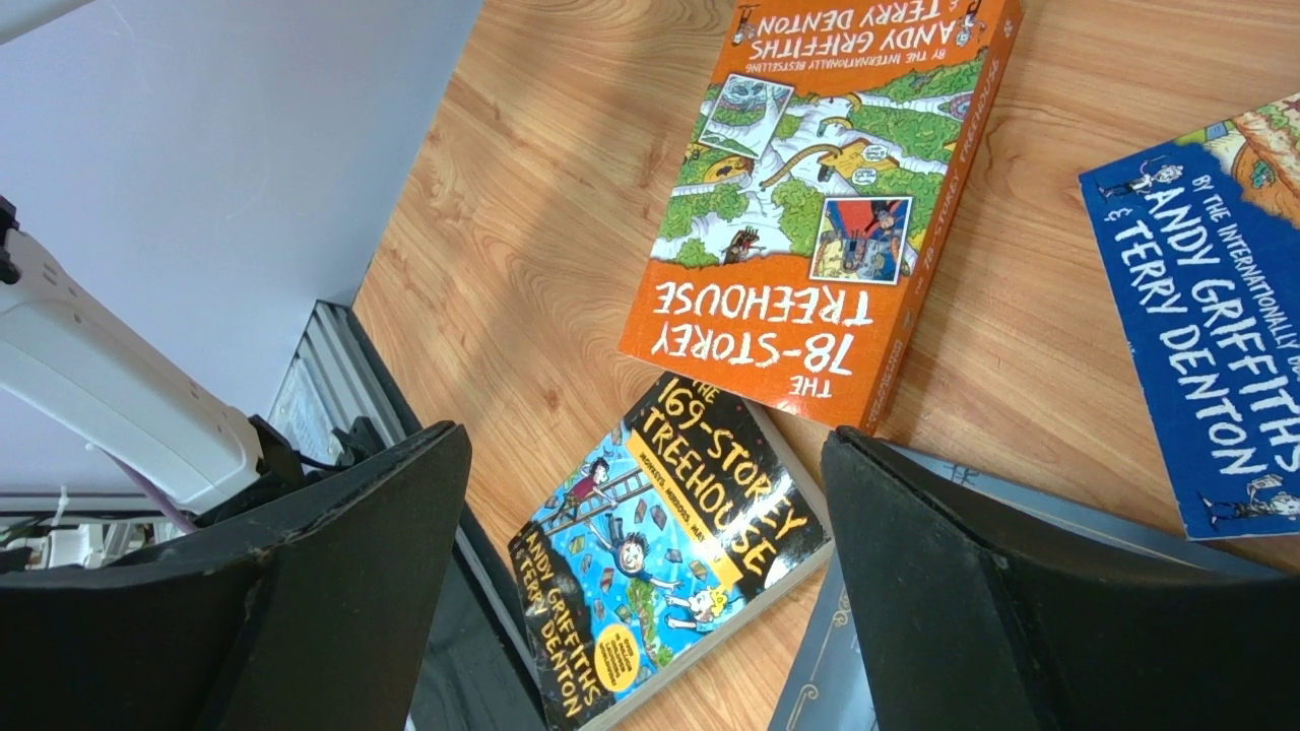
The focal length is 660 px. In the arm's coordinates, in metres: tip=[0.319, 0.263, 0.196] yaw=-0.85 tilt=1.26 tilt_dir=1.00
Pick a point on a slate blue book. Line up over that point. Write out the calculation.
Slate blue book: at (824, 704)
Where the gripper would land: (917, 488)
Error right in the picture: about -0.040 m
Error up in the picture: about -0.087 m
Picture right, in the arm's axes = (cos(yaw), sin(yaw)) = (cos(-0.85), sin(-0.85)) = (0.660, -0.751)
Picture up, in the arm's axes = (-sin(yaw), cos(yaw)) = (0.751, 0.660)
Move = error right * picture right + error up * picture up = -0.040 * (0.660, -0.751) + (-0.087) * (0.751, 0.660) = (-0.092, -0.027) m
New position = tip + move = (0.319, 0.263) + (-0.092, -0.027) = (0.227, 0.236) m
Length of the move = sqrt((-0.092)^2 + (-0.027)^2) = 0.096 m
Lined up to begin with (within 0.02 m)? 0.096 >= 0.02, so no
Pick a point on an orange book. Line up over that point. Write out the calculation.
Orange book: at (828, 155)
Where the gripper would land: (917, 488)
Error right in the picture: about -0.009 m
Error up in the picture: about 0.147 m
Picture right, in the arm's axes = (cos(yaw), sin(yaw)) = (cos(-0.85), sin(-0.85)) = (0.660, -0.751)
Picture up, in the arm's axes = (-sin(yaw), cos(yaw)) = (0.751, 0.660)
Move = error right * picture right + error up * picture up = -0.009 * (0.660, -0.751) + 0.147 * (0.751, 0.660) = (0.104, 0.104) m
New position = tip + move = (0.319, 0.263) + (0.104, 0.104) = (0.423, 0.367) m
Length of the move = sqrt(0.104^2 + 0.104^2) = 0.147 m
Lined up to begin with (within 0.02 m)? 0.147 >= 0.02, so no
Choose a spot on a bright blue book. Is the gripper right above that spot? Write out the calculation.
Bright blue book: at (1193, 204)
Where the gripper would land: (917, 488)
Error right in the picture: about 0.109 m
Error up in the picture: about 0.083 m
Picture right, in the arm's axes = (cos(yaw), sin(yaw)) = (cos(-0.85), sin(-0.85)) = (0.660, -0.751)
Picture up, in the arm's axes = (-sin(yaw), cos(yaw)) = (0.751, 0.660)
Move = error right * picture right + error up * picture up = 0.109 * (0.660, -0.751) + 0.083 * (0.751, 0.660) = (0.134, -0.027) m
New position = tip + move = (0.319, 0.263) + (0.134, -0.027) = (0.453, 0.236) m
Length of the move = sqrt(0.134^2 + (-0.027)^2) = 0.137 m
Lined up (within 0.02 m)? 0.137 >= 0.02, so no
